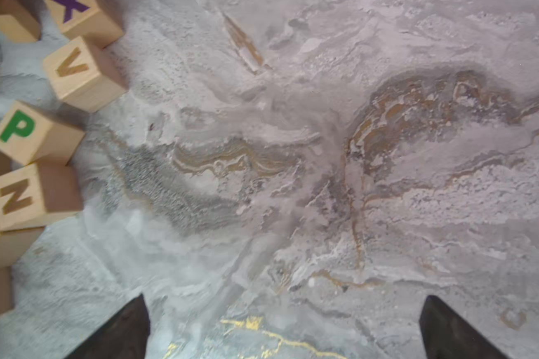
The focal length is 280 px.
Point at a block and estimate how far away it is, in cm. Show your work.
Position in the image: (78, 10)
Opposite edges: (61, 31), (102, 3)
Span in pixels = √((102 - 61)² + (31 - 3)²) = 50 px
True span ≈ 3.1 cm
Depth = focal length · true span / span in pixels = 280 · 3.1 / 50 = 17.4 cm
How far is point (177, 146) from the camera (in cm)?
19.4
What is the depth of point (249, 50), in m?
0.203
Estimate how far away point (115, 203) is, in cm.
19.0
